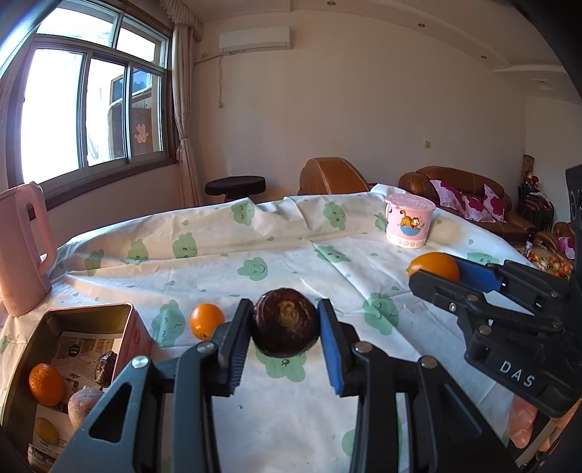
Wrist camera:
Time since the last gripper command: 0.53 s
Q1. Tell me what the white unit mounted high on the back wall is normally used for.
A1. It is an air conditioner, used to cool the air in a room.

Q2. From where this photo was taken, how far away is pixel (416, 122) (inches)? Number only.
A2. 79.4

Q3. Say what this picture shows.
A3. It shows a black gripper over a table with a leaf-patterned cloth, with round fruit, an open box and a pink container on it.

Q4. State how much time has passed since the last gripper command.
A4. 0.53 s have passed since the last gripper command.

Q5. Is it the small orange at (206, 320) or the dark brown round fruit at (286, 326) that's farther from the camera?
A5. small orange

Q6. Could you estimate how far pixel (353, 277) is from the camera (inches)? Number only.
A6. 11.4

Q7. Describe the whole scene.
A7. A table covered with a light cloth printed with green leaves fills the foreground, with fruit, a box and pink containers on it. Black gripper parts reach in from the bottom and right. Behind the table are brown seats, a plain pale wall and a large window on the left.

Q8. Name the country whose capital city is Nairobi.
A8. Nairobi is the capital of Kenya.

